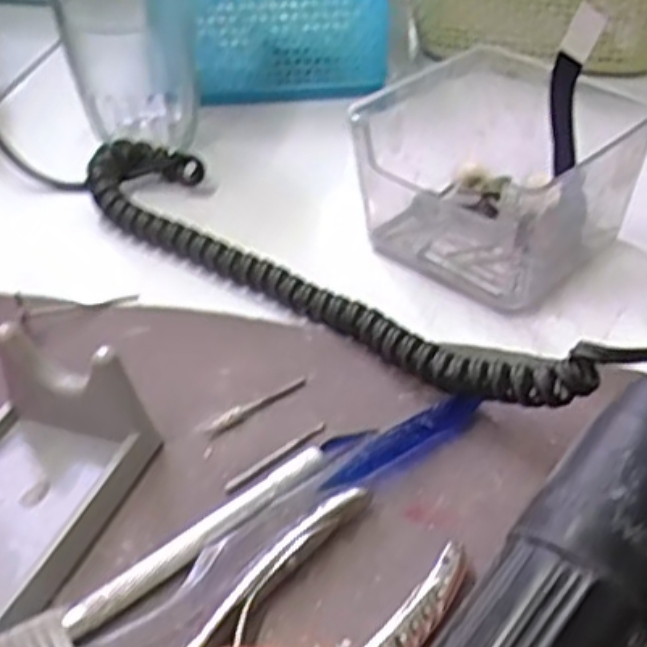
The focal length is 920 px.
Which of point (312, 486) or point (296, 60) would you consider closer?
point (312, 486)

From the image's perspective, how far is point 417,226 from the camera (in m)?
0.403

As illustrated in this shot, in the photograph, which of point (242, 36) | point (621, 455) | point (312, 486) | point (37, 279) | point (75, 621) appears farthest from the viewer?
point (242, 36)

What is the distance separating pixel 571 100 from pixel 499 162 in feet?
0.188

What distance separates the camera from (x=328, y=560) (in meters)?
0.271

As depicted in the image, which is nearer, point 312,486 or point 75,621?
point 75,621

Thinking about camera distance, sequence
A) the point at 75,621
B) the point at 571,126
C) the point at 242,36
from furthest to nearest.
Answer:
the point at 242,36 > the point at 571,126 > the point at 75,621

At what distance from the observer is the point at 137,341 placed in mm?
357

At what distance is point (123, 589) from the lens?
0.853 ft

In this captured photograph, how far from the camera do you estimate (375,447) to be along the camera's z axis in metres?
0.295

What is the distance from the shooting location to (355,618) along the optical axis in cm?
25.5

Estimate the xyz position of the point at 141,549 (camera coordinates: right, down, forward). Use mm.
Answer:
(-55, 69, 281)

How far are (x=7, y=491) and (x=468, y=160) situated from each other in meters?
0.252

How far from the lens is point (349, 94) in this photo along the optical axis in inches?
20.77

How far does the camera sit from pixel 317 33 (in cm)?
50.5

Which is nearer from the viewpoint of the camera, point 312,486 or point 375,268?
point 312,486

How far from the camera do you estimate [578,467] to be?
14.1 cm

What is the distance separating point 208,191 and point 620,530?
1.157 ft

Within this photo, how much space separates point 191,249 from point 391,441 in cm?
14.7

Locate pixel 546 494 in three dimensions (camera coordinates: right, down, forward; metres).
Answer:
(0.035, 0.027, 0.140)

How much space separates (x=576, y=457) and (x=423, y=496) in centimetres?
15.1

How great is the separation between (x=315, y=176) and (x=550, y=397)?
0.213 meters

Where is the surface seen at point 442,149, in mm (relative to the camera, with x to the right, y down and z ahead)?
(55, -79, 425)
